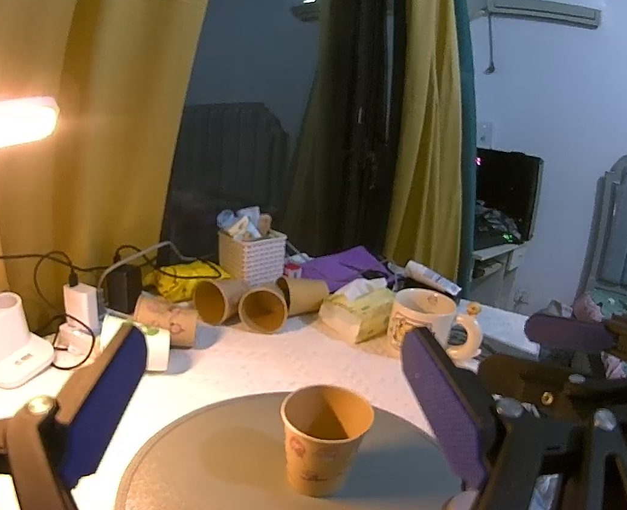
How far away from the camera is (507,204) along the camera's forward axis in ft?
5.70

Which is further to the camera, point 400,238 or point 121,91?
point 400,238

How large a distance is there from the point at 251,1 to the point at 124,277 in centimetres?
83.1

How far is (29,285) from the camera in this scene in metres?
0.38

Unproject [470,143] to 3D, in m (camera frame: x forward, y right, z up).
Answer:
(1.217, 0.579, 0.393)

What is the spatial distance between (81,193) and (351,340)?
0.44 m

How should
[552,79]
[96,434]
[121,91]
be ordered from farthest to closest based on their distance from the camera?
[552,79] → [121,91] → [96,434]

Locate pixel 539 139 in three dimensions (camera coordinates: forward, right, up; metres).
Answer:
(1.792, 1.336, 0.638)

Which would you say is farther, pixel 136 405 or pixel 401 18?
pixel 401 18

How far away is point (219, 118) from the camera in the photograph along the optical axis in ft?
2.81

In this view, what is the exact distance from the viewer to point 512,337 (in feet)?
1.87

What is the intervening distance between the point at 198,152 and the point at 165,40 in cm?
41.1

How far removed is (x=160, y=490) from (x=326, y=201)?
1.16 metres

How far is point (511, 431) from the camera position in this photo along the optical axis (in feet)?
0.23

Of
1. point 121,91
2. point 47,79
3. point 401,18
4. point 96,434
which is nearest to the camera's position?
point 96,434

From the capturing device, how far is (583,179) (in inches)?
66.75

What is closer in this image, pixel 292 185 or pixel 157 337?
pixel 157 337

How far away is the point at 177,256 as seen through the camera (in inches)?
24.22

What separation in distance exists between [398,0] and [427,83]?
1.145 ft

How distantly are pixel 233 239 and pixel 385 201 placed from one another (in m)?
0.76

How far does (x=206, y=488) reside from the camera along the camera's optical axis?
0.846 ft

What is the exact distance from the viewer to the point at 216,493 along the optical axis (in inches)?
10.03

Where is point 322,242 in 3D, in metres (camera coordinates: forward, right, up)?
(1.362, 0.032, 0.047)
